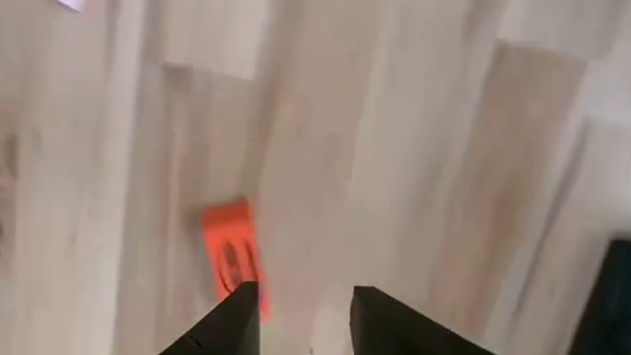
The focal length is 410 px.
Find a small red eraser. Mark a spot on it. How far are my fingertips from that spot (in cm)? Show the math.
Where the fingertips would meet: pixel (310, 298), depth ≈ 10.9 cm
Small red eraser: pixel (236, 256), depth ≈ 17.0 cm
Forward = object depth - fingertip depth = 17.0 - 10.9 = 6.1 cm
Right of the fingertips ≈ -2.5 cm
Down from the fingertips ≈ -0.7 cm
Straight-line distance = sqrt(forward^2 + right^2 + down^2) = sqrt(6.1^2 + (-2.5)^2 + (-0.7)^2) = 6.6 cm
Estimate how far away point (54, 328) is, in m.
0.181
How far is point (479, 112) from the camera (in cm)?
16.0
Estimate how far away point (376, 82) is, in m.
0.156
